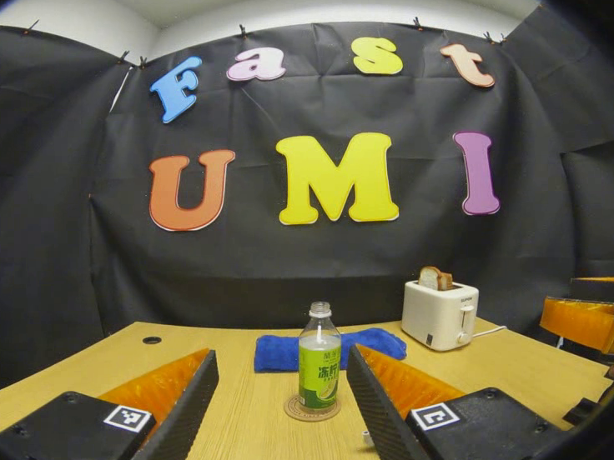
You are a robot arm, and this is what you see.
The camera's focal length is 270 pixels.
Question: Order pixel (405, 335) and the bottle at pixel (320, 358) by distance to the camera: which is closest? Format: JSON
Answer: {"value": "bottle at pixel (320, 358)"}

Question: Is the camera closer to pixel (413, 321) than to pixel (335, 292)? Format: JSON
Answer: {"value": true}

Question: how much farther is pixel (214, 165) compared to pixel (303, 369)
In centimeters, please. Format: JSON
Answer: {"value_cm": 39.2}

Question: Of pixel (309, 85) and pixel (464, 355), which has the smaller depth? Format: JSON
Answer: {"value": "pixel (464, 355)"}

